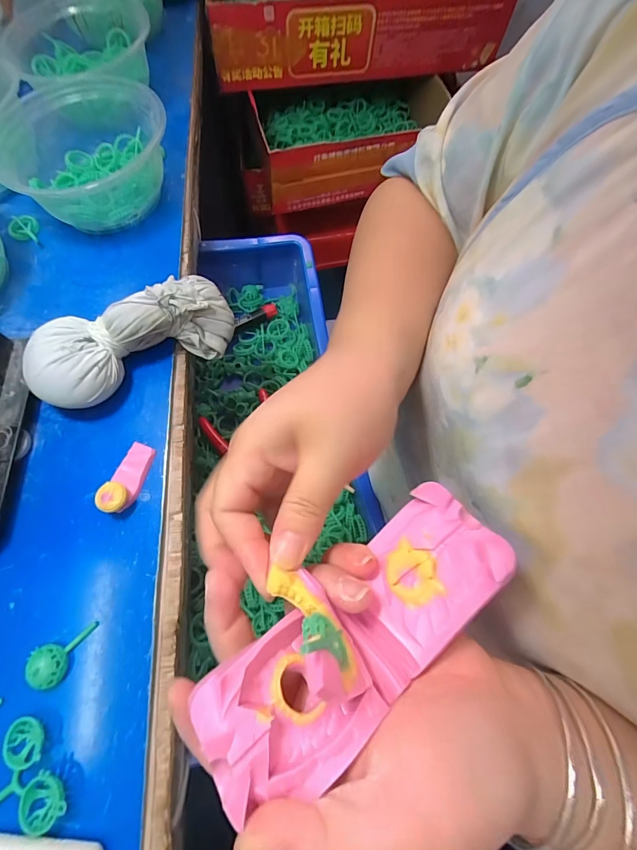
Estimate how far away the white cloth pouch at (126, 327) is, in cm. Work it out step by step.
Edges: (25, 382), (227, 302)
Real size ≈ 15.2 cm
Apparent size = √((227 - 25)² + (382 - 302)²) = 217 px
Focal length ≈ 380 px
Distance from the camera = focal length · real size / apparent size = 380 · 15.2 / 217 = 26.6 cm
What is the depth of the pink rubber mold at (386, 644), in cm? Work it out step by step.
Edges: (215, 788), (500, 536)
Real size ≈ 14.6 cm
Apparent size = √((500 - 215)² + (788 - 536)²) = 380 px
Distance from the camera = focal length · real size / apparent size = 380 · 14.6 / 380 = 14.6 cm
